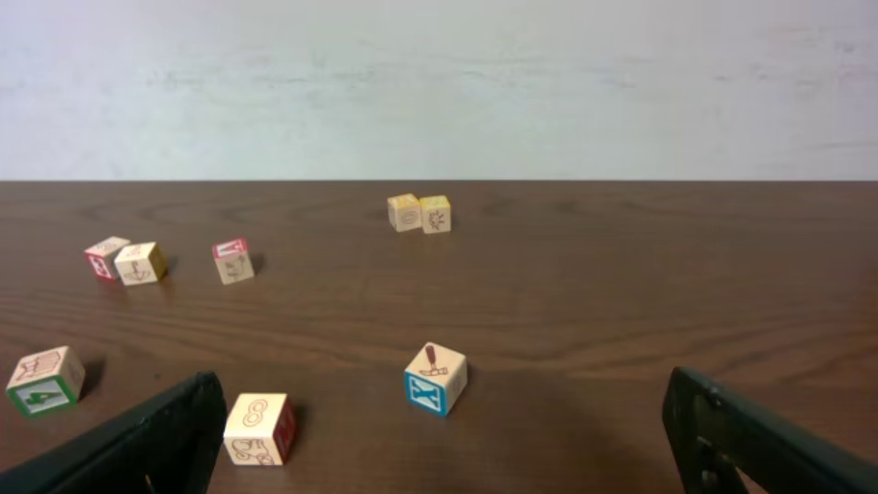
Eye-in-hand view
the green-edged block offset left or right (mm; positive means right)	-260
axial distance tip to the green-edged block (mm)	151
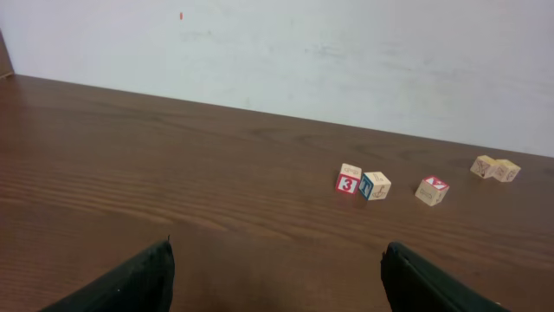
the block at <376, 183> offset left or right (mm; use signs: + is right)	+134
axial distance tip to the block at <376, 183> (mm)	263
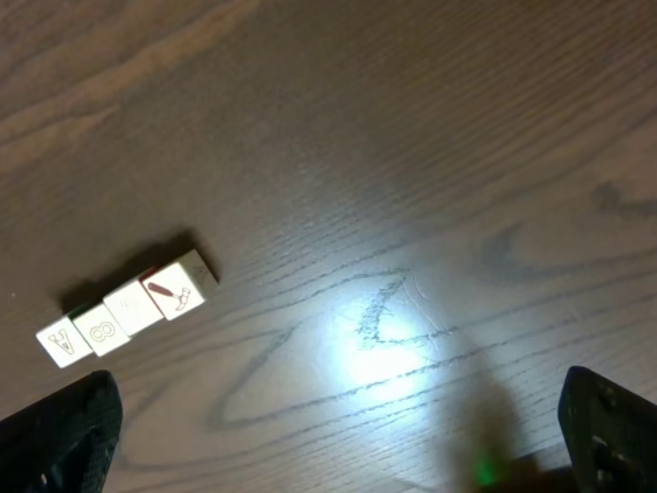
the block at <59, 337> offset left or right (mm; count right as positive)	-182
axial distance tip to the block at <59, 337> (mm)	168
